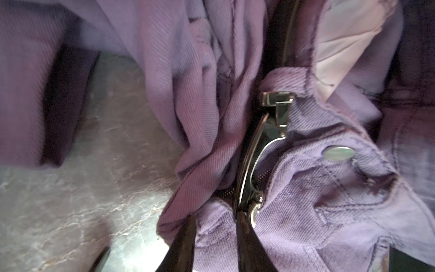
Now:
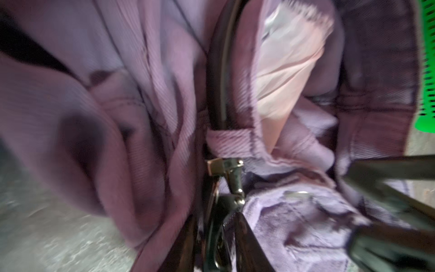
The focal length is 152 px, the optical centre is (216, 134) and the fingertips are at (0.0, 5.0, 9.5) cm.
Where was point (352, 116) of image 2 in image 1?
[400, 111]
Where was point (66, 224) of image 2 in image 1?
[130, 145]
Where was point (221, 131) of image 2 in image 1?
[280, 67]
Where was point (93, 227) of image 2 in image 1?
[149, 154]
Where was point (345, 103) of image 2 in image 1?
[393, 97]
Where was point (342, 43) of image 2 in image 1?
[400, 32]
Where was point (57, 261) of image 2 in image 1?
[119, 174]
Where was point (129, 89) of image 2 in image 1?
[207, 35]
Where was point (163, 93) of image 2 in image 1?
[240, 35]
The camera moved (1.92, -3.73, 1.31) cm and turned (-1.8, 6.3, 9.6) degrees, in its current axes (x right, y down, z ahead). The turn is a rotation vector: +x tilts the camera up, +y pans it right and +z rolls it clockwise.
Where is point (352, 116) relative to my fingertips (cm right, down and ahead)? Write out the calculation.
In image 1: (400, 111)
Lens distortion: small
Without the rotation = (400, 111) rotated by (1.8, -6.3, -9.6) degrees = (359, 83)
Disparity in y = 83 - 116 = -33 px
Pixels from centre = 83 - 134 = -51 px
Depth = (focal length * move down - pixels from centre * move ahead) / disparity = (152 * (-3.73) - (-51) * 1.31) / (-33) = (-566.96 - (-66.81)) / (-33) = -500.15 / (-33) = 15.2 cm
Right of the camera = (x - centre x) * depth / focal length = (352 - 216) * 15.2 / 152 = 13.6 cm
Down from the camera = (y - centre y) * depth / focal length = (116 - 134) * 15.2 / 152 = -1.8 cm
Offset = (right, down, depth) - fingertips = (13.6, -1.8, 15.2) - (0.0, 5.0, 9.5) = (13.6, -6.8, 5.7) cm
Is that point where the fingertips would close? no
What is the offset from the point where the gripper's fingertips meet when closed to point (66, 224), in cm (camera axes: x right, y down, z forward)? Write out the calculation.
In image 1: (130, 145)
Lens distortion: small, but non-square pixels can throw off triangulation
Estimated depth ~ 9.8 cm
Right of the camera ~ -9.7 cm
Down from the camera ~ 5.4 cm
Offset = (right, down, depth) - fingertips = (-9.7, 5.4, 9.8) - (0.0, 5.0, 9.5) = (-9.7, 0.4, 0.3) cm
Is that point where the fingertips would close? no
